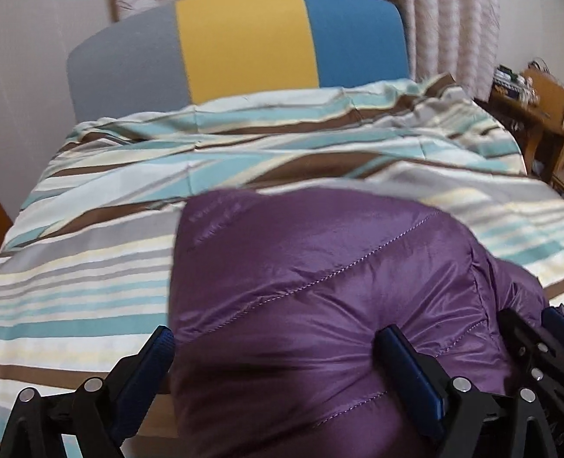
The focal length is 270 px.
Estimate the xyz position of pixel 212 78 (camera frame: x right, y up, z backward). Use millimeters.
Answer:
(-194, 434, -662)

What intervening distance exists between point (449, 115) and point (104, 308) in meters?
0.880

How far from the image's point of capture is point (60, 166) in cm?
47.8

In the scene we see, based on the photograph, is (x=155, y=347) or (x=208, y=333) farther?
(x=208, y=333)

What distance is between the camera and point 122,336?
0.585 ft

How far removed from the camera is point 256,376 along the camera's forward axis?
91 millimetres

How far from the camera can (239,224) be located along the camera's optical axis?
144mm

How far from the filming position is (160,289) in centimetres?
21.2

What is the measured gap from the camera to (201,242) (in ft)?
0.489

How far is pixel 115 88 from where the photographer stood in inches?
23.55

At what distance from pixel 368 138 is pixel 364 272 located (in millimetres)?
459

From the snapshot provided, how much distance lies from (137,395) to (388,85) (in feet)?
3.163

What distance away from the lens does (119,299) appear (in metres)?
0.204

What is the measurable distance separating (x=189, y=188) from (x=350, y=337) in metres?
0.319

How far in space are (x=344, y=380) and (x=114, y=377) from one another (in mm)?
84

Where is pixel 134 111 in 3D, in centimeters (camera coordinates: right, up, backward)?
(-42.2, 35.3, -64.6)

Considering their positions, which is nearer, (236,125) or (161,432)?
(161,432)

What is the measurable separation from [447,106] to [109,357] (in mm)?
912

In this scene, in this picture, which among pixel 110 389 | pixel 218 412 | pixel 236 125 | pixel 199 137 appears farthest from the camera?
pixel 236 125

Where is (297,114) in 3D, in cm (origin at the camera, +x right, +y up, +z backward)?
(4.3, 32.4, -70.6)

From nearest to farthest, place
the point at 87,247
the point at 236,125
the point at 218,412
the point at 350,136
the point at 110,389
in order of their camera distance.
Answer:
1. the point at 110,389
2. the point at 218,412
3. the point at 87,247
4. the point at 350,136
5. the point at 236,125

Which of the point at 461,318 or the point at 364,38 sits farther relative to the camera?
the point at 364,38

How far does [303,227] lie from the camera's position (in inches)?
4.94
